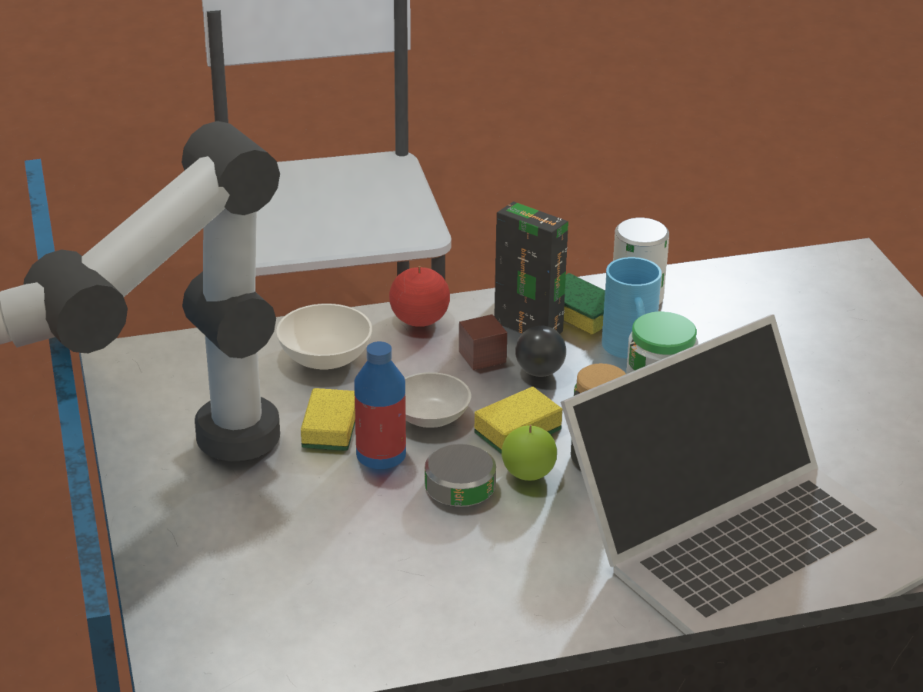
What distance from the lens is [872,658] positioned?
183.8cm

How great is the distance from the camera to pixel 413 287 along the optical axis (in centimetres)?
238.5

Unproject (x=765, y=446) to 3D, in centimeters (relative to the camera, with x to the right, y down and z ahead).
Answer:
(36.1, 11.9, 211.8)

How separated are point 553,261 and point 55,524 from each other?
1561mm

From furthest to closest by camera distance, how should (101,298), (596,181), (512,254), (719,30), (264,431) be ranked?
(719,30) → (596,181) → (512,254) → (264,431) → (101,298)

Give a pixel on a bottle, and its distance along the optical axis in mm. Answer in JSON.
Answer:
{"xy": [380, 410], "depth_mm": 2118}

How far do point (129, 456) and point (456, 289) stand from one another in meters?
2.123

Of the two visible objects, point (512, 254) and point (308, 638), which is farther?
point (512, 254)

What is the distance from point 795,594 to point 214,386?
72.4 cm

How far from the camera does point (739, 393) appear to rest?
6.898ft

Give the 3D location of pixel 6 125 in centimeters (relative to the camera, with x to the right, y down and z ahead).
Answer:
(-126.1, -61.1, 494.7)

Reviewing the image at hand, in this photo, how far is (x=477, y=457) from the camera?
213.0cm

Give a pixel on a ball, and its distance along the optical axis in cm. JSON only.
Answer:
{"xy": [541, 350], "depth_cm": 229.1}

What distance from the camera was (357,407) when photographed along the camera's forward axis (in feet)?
7.006

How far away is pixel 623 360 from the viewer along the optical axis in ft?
7.771

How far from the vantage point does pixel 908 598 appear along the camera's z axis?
1823 mm

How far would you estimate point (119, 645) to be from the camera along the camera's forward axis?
3226 mm

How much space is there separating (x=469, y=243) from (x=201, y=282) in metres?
2.358

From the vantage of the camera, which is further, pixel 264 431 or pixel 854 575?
pixel 264 431
